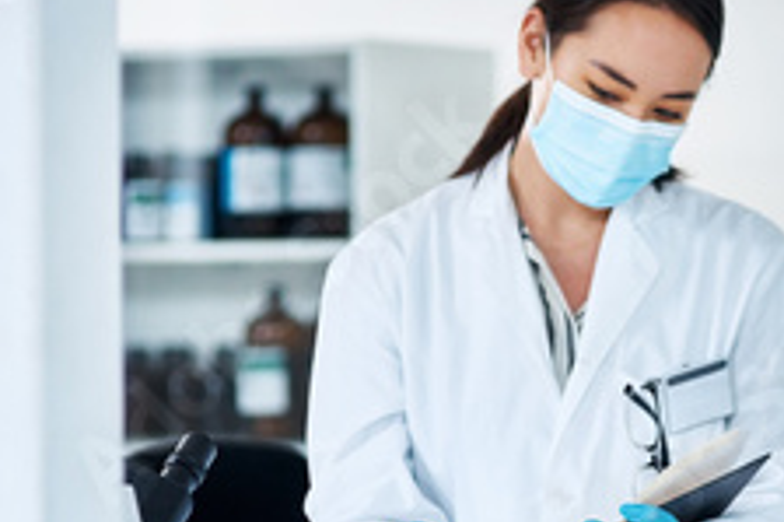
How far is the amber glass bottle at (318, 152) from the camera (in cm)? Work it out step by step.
Opposite edges: (318, 86), (318, 236)
True size ≈ 23.7 cm
Apparent size = 236 - 86 = 150 px
Focal length ≈ 4290 px
Depth = focal length × true size / apparent size = 4290 × 23.7 / 150 = 677.8 cm
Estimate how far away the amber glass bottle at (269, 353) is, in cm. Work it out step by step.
Opposite edges: (278, 285), (264, 436)
True size ≈ 24.5 cm
Apparent size = √((278 - 264)² + (436 - 285)²) = 152 px
Depth = focal length × true size / apparent size = 4290 × 24.5 / 152 = 691.5 cm
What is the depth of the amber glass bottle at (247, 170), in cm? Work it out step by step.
Opposite edges: (252, 85), (252, 237)
True size ≈ 24.2 cm
Apparent size = 237 - 85 = 152 px
Depth = focal length × true size / apparent size = 4290 × 24.2 / 152 = 683.0 cm
